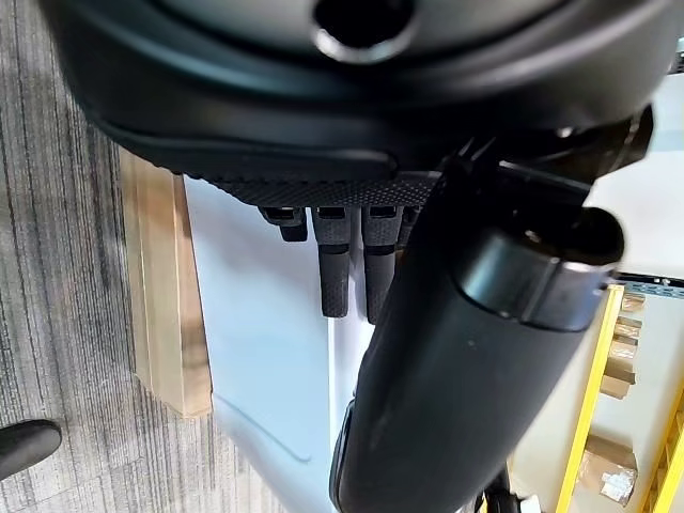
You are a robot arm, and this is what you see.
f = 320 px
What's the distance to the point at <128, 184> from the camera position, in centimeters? 47.5 centimeters
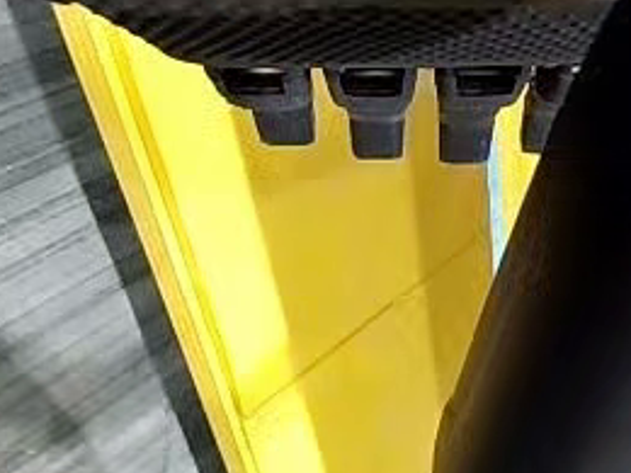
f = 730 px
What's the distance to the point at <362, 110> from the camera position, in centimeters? 14.5 centimeters
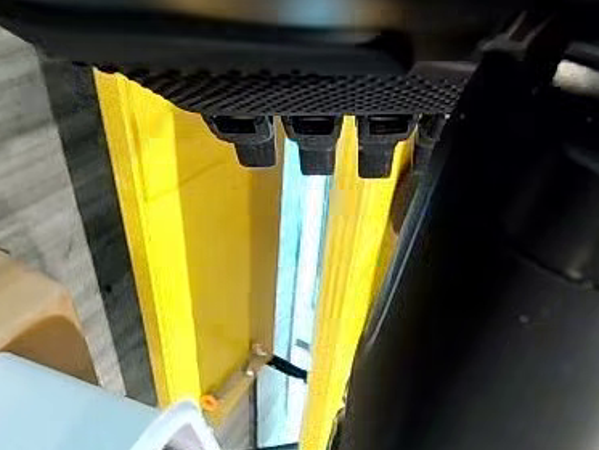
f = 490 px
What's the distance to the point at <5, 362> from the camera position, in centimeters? 71.9 centimeters
